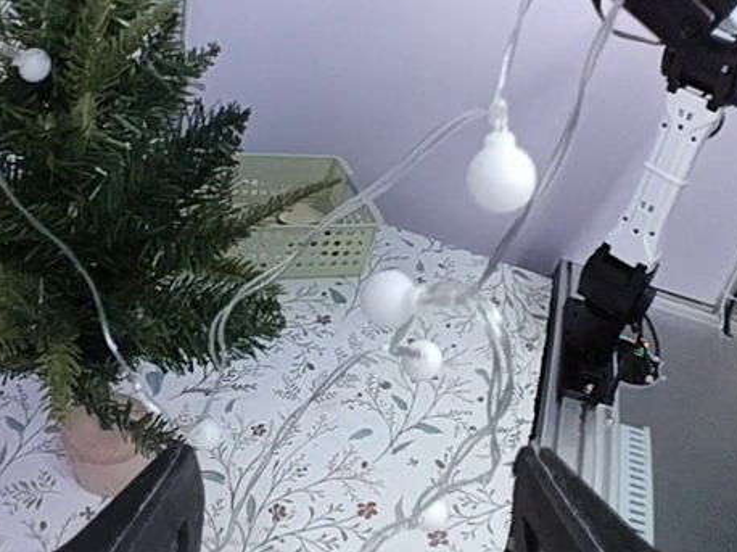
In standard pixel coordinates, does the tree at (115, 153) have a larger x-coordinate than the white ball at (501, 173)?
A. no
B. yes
A.
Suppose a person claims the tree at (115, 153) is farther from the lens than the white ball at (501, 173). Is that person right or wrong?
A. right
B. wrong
A.
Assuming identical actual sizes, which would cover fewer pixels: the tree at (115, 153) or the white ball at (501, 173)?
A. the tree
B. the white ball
A.
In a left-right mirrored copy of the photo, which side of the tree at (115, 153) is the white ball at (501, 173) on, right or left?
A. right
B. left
B.
